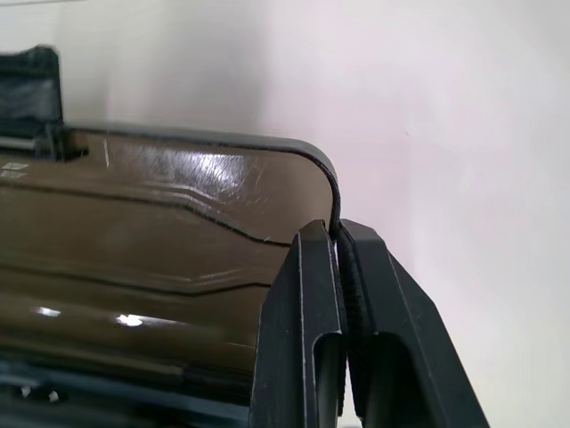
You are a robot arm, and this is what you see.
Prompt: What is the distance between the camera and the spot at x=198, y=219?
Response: 11.5 cm.

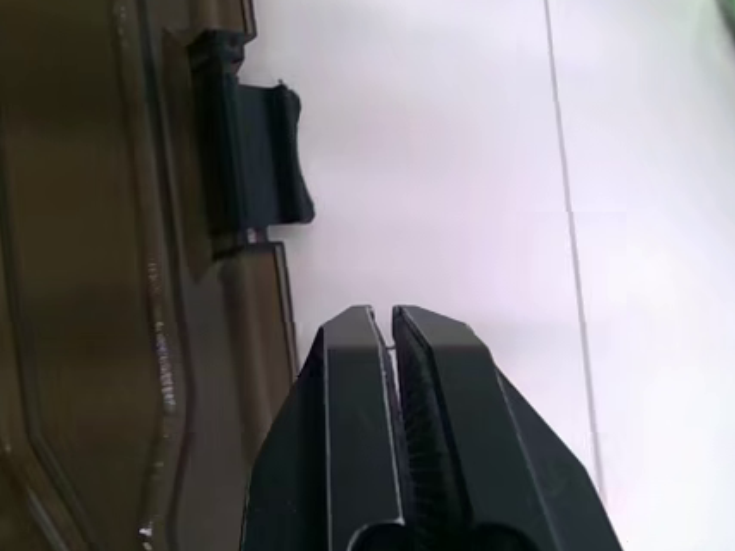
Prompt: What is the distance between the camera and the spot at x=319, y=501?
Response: 6.3 cm.

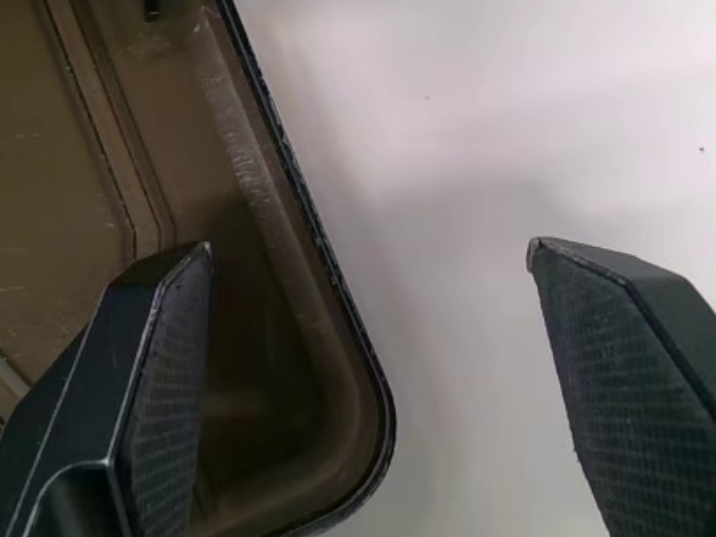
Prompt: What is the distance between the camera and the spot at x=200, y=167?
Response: 10.6 cm.

